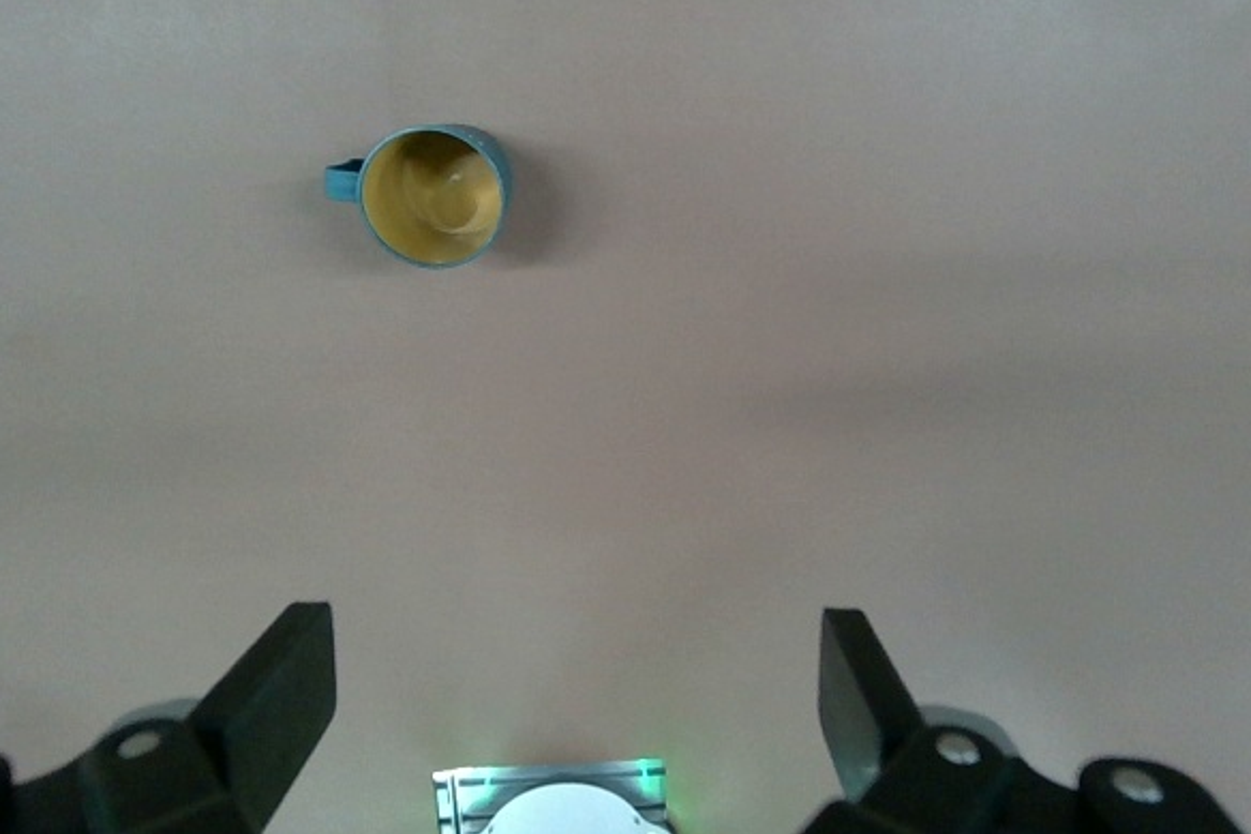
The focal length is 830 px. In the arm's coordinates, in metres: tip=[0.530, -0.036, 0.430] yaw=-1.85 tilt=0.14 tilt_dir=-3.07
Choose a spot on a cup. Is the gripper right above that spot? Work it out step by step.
Cup: at (431, 187)
Going straight down, the gripper lands at: (586, 256)
Offset right in the image ≈ -0.103 m
Offset up in the image ≈ 0.051 m
Image right, in the arm's axes = (cos(yaw), sin(yaw)) = (cos(-1.85), sin(-1.85)) = (-0.276, -0.961)
Image up, in the arm's axes = (-sin(yaw), cos(yaw)) = (0.961, -0.276)
Move = offset right × image right + offset up × image up = -0.103 × (-0.276, -0.961) + 0.051 × (0.961, -0.276) = (0.077, 0.085) m
New position = tip + move = (0.530, -0.036) + (0.077, 0.085) = (0.607, 0.049) m
Distance to move = √(0.077² + 0.085²) = 0.115 m
Lined up (within 0.02 m)? 0.115 ≥ 0.02, so no
